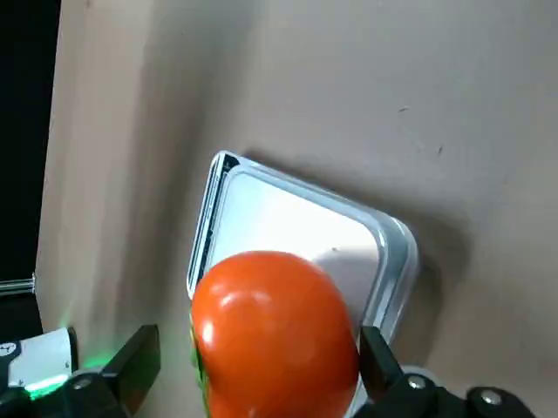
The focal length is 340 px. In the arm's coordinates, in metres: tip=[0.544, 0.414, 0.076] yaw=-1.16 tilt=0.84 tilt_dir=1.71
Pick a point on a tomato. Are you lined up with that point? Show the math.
Tomato: at (272, 321)
Spot straight below the gripper: (261, 328)
Gap right in the image ≈ 0.028 m
Gap up in the image ≈ 0.012 m
Image right, in the arm's axes = (cos(yaw), sin(yaw)) = (cos(-1.16), sin(-1.16)) = (0.399, -0.917)
Image up, in the arm's axes = (-sin(yaw), cos(yaw)) = (0.917, 0.399)
Move = gap right × image right + gap up × image up = 0.028 × (0.399, -0.917) + 0.012 × (0.917, 0.399) = (0.022, -0.021) m
Goal = tip + move = (0.544, 0.414) + (0.022, -0.021) = (0.566, 0.393) m
Distance to move = √(0.022² + (-0.021)²) = 0.030 m
Lined up (within 0.02 m)? 0.030 ≥ 0.02, so no
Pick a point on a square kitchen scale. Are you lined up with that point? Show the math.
Square kitchen scale: at (256, 208)
Spot straight below the gripper: (261, 328)
Gap right in the image ≈ -0.053 m
Gap up in the image ≈ 0.062 m
Image right, in the arm's axes = (cos(yaw), sin(yaw)) = (cos(-1.16), sin(-1.16)) = (0.399, -0.917)
Image up, in the arm's axes = (-sin(yaw), cos(yaw)) = (0.917, 0.399)
Move = gap right × image right + gap up × image up = -0.053 × (0.399, -0.917) + 0.062 × (0.917, 0.399) = (0.036, 0.073) m
Goal = tip + move = (0.544, 0.414) + (0.036, 0.073) = (0.580, 0.487) m
Distance to move = √(0.036² + 0.073²) = 0.081 m
Lined up (within 0.02 m)? 0.081 ≥ 0.02, so no
